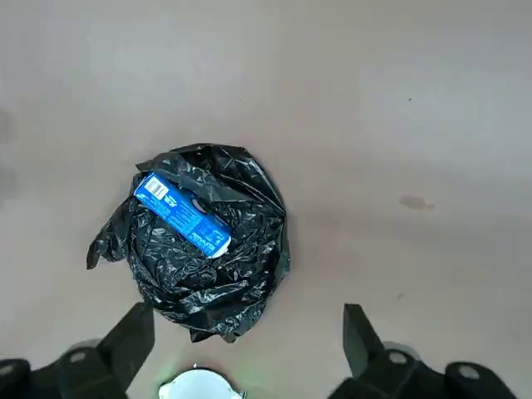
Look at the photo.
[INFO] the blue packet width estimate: 61 millimetres
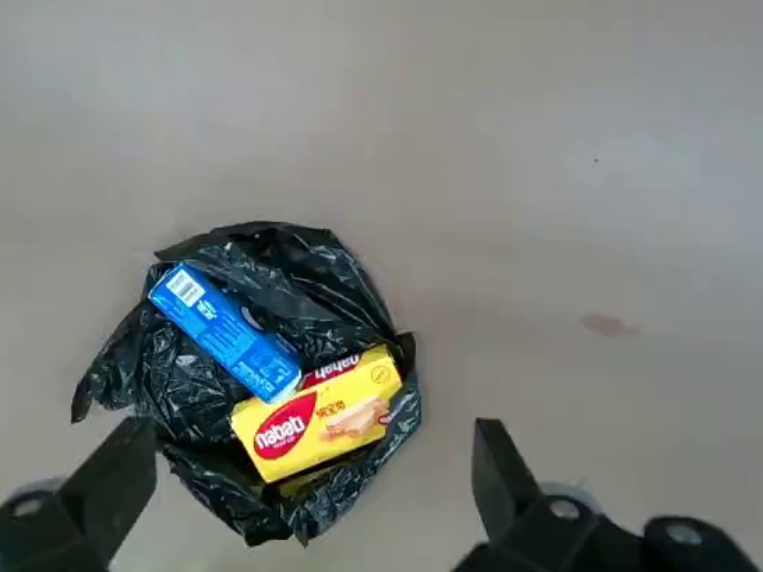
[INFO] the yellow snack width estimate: 104 millimetres
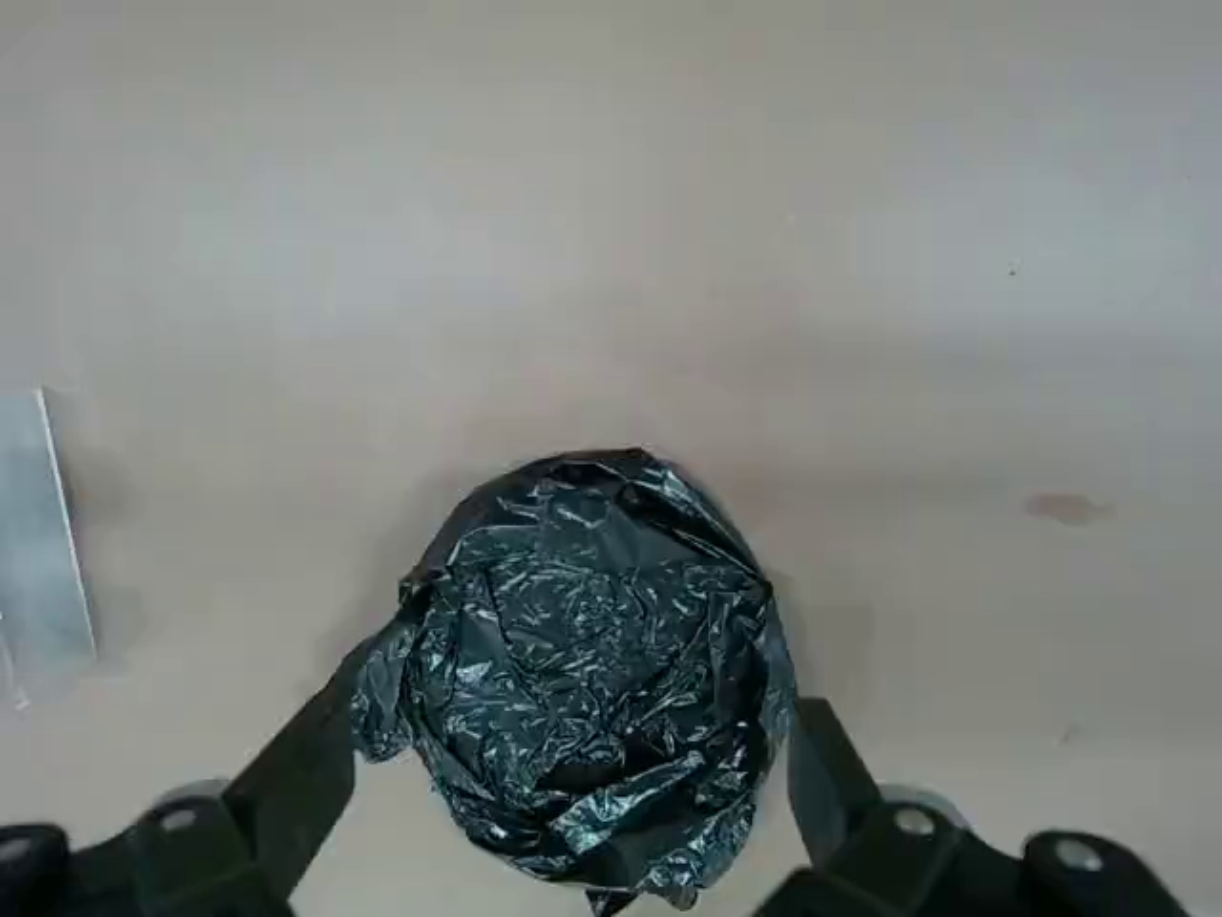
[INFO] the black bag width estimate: 317 millimetres
